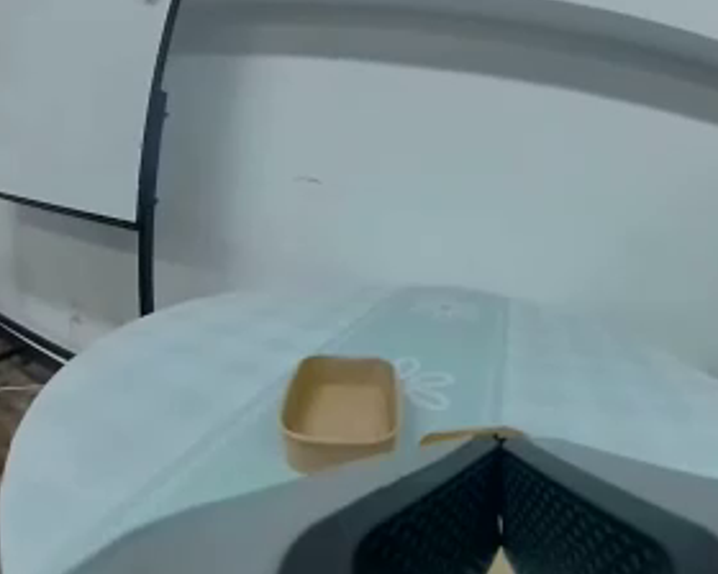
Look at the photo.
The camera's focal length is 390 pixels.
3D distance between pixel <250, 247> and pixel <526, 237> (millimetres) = 825
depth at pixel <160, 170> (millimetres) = 1320
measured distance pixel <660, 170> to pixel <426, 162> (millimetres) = 635
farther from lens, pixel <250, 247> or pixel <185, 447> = pixel <250, 247>
